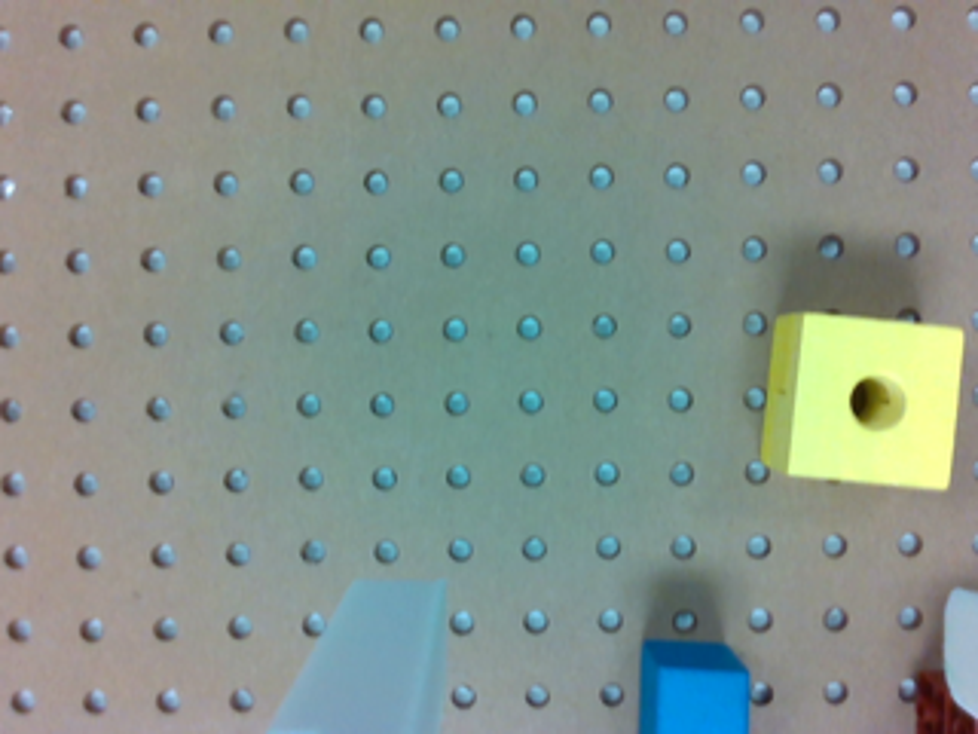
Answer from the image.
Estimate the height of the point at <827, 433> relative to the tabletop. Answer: around 31 mm
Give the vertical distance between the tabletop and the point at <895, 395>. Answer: around 25 mm
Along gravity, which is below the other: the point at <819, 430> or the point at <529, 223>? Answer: the point at <529, 223>
